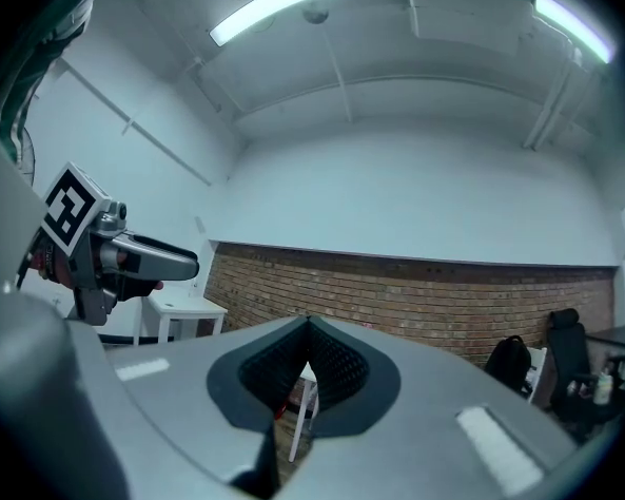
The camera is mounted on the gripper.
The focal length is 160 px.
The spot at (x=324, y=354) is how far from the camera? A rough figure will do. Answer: 9 cm, roughly.
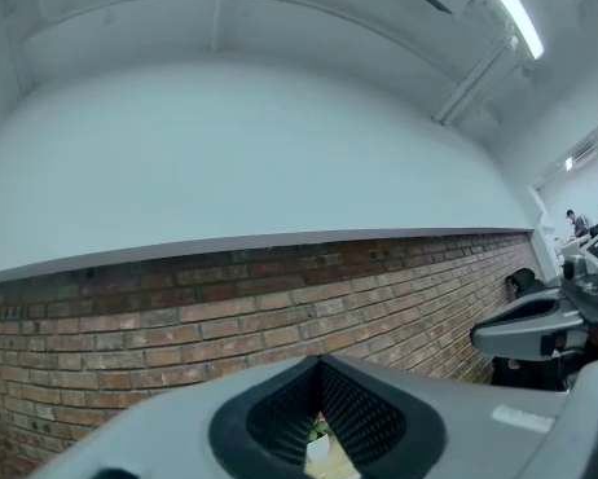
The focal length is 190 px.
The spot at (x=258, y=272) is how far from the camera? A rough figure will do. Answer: 64 cm, roughly.
